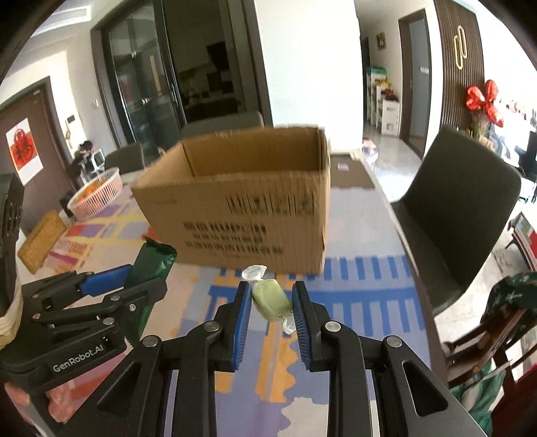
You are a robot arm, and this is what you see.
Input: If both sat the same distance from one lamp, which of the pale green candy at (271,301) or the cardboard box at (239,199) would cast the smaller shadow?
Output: The pale green candy.
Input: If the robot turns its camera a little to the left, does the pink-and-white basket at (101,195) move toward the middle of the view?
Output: Yes.
